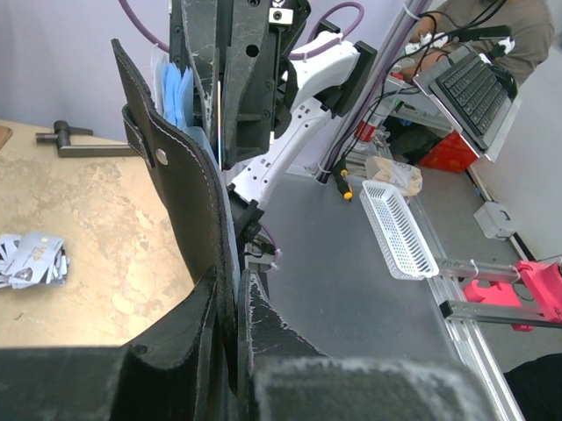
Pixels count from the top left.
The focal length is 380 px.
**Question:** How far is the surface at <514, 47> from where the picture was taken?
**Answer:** 131 cm

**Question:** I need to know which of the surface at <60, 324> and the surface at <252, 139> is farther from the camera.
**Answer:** The surface at <60, 324>

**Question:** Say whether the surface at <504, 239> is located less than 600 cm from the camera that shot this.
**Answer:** Yes

